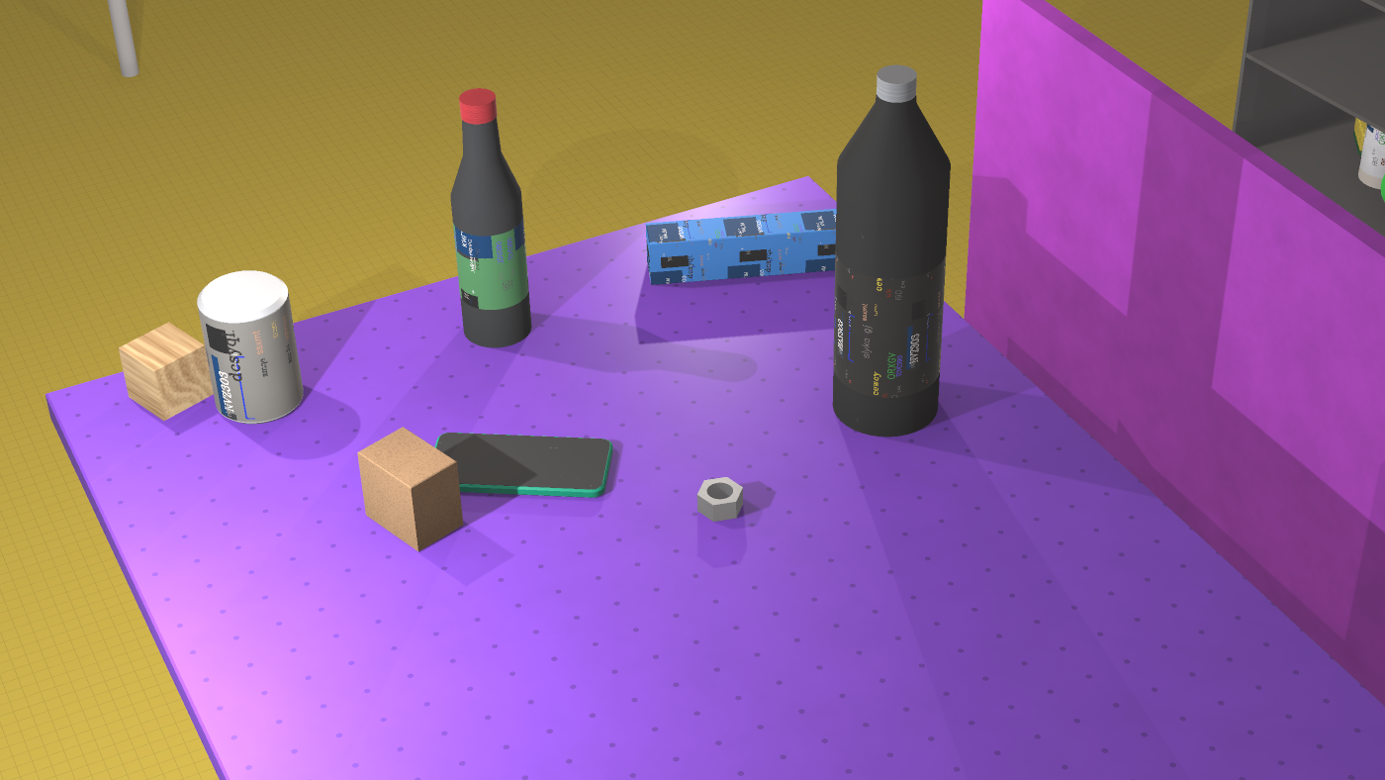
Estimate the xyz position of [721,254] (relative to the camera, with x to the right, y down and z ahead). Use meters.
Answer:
(0.026, -0.122, 2.038)

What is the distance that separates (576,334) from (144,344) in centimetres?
36.9

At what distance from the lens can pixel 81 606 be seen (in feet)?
8.642

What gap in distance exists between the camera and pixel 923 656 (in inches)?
64.83

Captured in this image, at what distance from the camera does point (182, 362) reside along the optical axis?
1888 millimetres

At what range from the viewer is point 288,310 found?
1.859 metres

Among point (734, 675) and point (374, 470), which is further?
point (374, 470)

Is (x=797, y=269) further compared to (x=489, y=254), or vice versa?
(x=797, y=269)

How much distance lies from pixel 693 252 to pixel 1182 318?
1.461 feet

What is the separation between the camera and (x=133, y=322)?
310.7cm

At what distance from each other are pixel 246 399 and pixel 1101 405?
841 mm

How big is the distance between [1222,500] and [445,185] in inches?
63.68

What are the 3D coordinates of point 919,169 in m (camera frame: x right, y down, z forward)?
(0.173, -0.168, 1.723)

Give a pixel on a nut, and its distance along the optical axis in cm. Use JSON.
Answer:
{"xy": [720, 499], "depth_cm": 177.1}

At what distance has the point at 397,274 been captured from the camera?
3.189 m

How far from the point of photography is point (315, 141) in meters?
3.499

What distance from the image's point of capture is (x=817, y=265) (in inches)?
80.95

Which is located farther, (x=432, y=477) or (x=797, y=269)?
(x=797, y=269)

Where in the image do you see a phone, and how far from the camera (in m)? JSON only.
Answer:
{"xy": [528, 463], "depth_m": 1.828}
